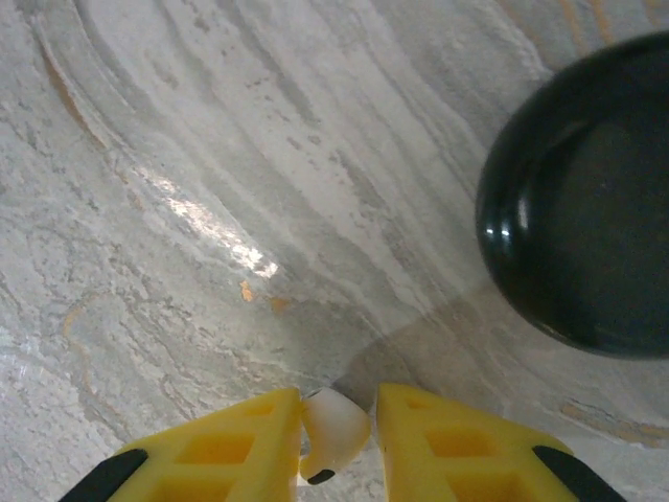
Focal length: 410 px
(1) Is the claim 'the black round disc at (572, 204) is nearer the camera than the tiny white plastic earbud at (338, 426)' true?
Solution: Yes
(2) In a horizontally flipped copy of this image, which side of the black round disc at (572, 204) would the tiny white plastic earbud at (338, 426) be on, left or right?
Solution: Right
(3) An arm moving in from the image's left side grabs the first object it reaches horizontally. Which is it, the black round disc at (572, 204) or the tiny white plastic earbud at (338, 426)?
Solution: The tiny white plastic earbud
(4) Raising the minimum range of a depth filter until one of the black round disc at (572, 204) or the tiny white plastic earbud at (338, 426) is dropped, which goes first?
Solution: The black round disc
